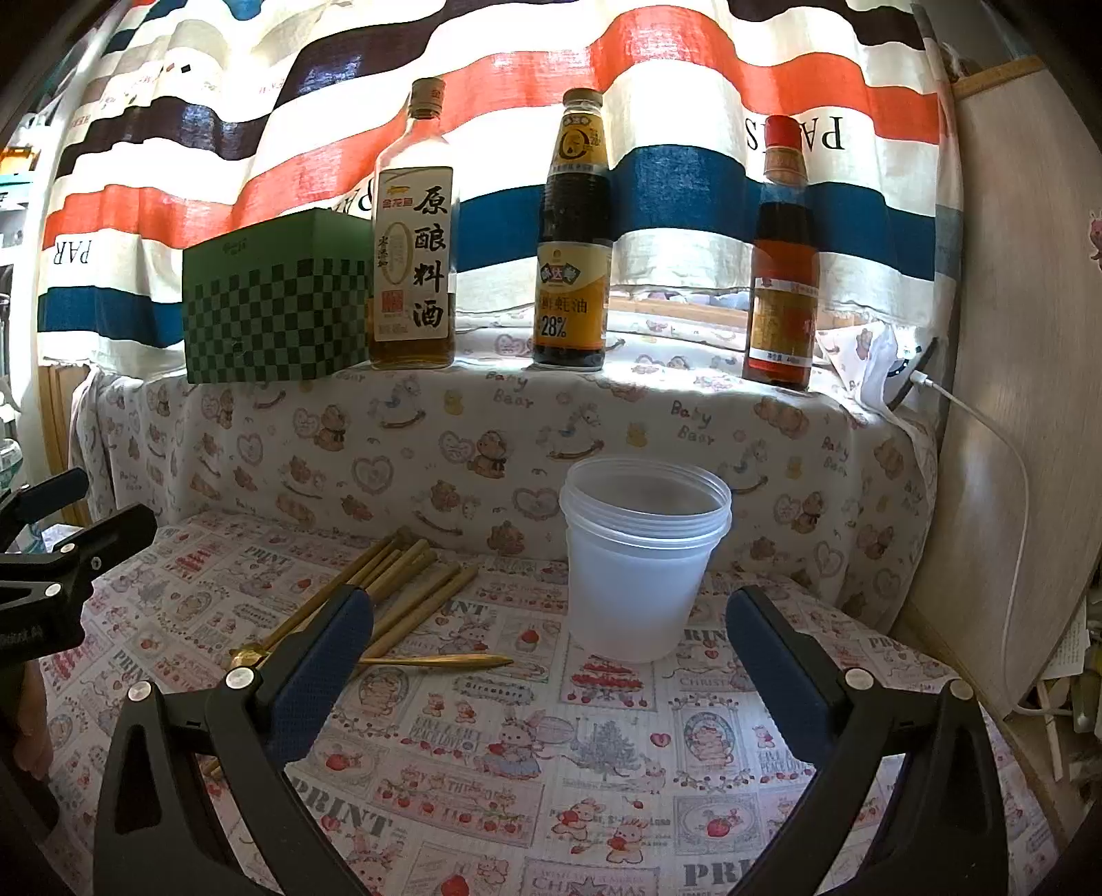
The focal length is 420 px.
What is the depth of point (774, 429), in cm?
28.2
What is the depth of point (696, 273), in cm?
25.3
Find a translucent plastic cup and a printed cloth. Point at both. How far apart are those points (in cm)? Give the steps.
Translucent plastic cup: pixel (645, 524), depth ≈ 19.3 cm
Printed cloth: pixel (465, 455), depth ≈ 30.9 cm
Gap in the image plane ≈ 11.3 cm
Depth gap = 30.9 − 19.3 = 11.6 cm
Straight-line distance = √(gap in the image plane² + depth gap²) = √(11.3² + 11.6²) = 16.2 cm
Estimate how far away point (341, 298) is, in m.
0.288
